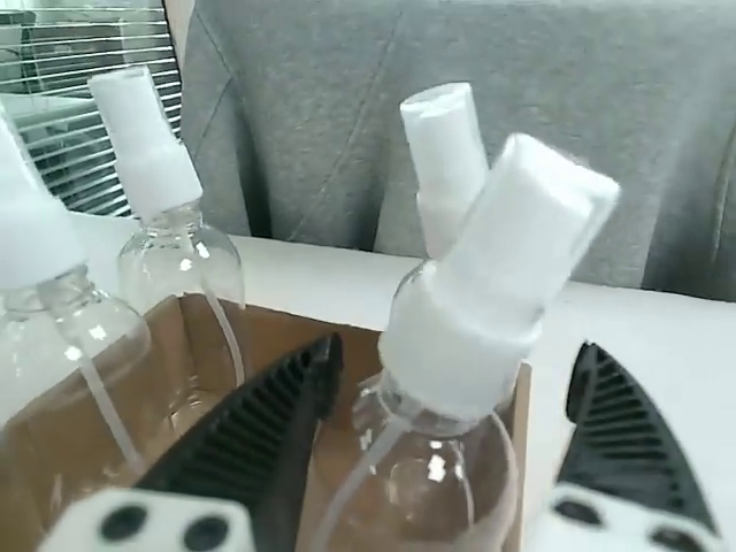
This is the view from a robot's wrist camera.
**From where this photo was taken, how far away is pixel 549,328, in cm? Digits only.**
31.4

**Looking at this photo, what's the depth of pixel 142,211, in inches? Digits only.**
6.4

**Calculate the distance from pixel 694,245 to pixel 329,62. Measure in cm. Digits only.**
30.1

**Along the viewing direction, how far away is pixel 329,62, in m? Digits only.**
0.370

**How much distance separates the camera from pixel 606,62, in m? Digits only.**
0.318

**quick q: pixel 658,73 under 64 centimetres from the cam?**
Yes.

